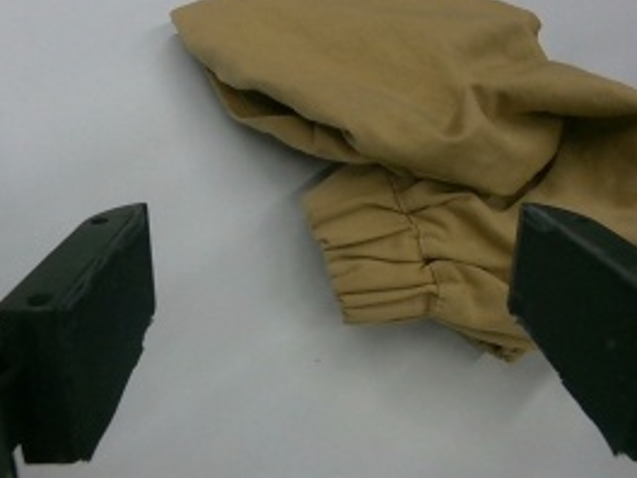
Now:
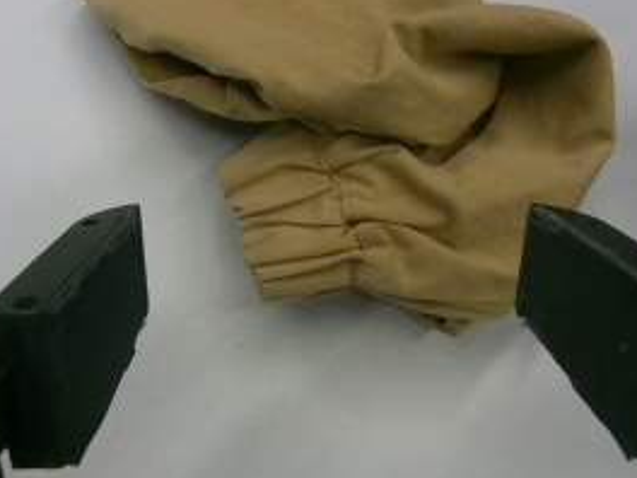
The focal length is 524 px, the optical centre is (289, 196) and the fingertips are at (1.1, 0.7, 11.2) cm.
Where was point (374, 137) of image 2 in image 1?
[449, 185]
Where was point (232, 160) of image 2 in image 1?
[317, 193]
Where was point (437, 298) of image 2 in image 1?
[500, 330]
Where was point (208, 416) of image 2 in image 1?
[290, 421]
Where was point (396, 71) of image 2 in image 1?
[477, 132]
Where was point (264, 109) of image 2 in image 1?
[350, 153]
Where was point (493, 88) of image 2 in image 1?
[555, 142]
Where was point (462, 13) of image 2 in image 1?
[535, 80]
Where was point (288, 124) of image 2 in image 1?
[370, 166]
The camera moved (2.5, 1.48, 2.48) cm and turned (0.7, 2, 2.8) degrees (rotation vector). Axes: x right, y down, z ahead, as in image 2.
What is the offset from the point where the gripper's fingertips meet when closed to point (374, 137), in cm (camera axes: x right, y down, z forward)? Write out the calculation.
Same point in image 1: (449, 185)
Lens distortion: small
Without the rotation = (449, 185) rotated by (-0.7, -2, -2.8) degrees = (429, 184)
Disparity in x = 429 - 374 = 55 px
Pixels from centre = 429 - 289 = 140 px
Depth = (focal length * move right - pixels from centre * move ahead) / disparity = (524 * 2.5 - 140 * 2.48) / 55 = (1310 - 347.2) / 55 = 962.8 / 55 = 17.5 cm
Right of the camera = (x - centre x) * depth / focal length = (374 - 289) * 17.5 / 524 = 2.8 cm
Down from the camera = (y - centre y) * depth / focal length = (137 - 196) * 17.5 / 524 = -2.0 cm
From the fingertips = (right, down, depth) - fingertips = (2.8, -2.0, 17.5) - (1.1, 0.7, 11.2) = (1.7, -2.7, 6.3) cm
Would the fingertips close on that exact spot? no
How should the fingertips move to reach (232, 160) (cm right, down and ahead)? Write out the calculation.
Same point in image 1: (317, 193)
Lens distortion: small
Without the rotation = (317, 193) rotated by (-0.7, -2, -2.8) degrees = (299, 198)
Disparity in x = 299 - 232 = 67 px
Pixels from centre = 299 - 289 = 10 px
Depth = (focal length * move right - pixels from centre * move ahead) / disparity = (524 * 2.5 - 10 * 2.48) / 67 = (1310 - 24.8) / 67 = 1285.2 / 67 = 19.2 cm
Right of the camera = (x - centre x) * depth / focal length = (232 - 289) * 19.2 / 524 = -2.1 cm
Down from the camera = (y - centre y) * depth / focal length = (160 - 196) * 19.2 / 524 = -1.3 cm
From the fingertips = (right, down, depth) - fingertips = (-2.1, -1.3, 19.2) - (1.1, 0.7, 11.2) = (-3.2, -2.0, 8.0) cm
Would the fingertips close on that exact spot? no
